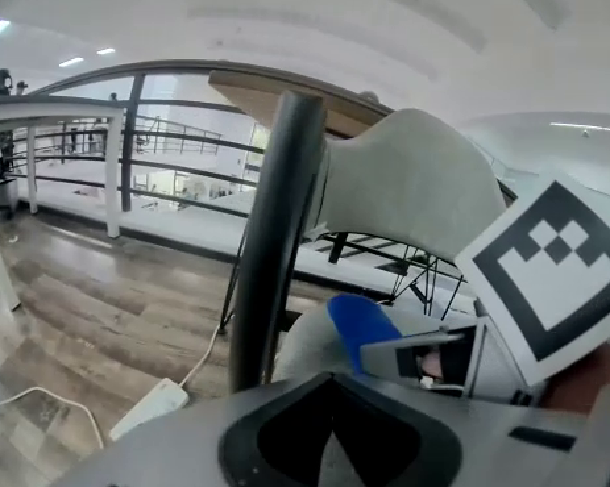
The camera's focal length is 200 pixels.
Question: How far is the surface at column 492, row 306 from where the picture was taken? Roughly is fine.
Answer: 0.06m

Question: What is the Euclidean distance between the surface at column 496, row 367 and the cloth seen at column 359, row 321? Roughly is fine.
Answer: 0.13m

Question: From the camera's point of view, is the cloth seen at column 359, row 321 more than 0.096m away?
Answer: Yep

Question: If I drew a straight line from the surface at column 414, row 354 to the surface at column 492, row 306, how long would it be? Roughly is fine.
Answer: 0.06m

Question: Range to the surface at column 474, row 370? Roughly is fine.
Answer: 0.05m

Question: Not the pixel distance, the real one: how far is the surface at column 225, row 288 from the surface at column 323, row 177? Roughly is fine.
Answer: 0.83m

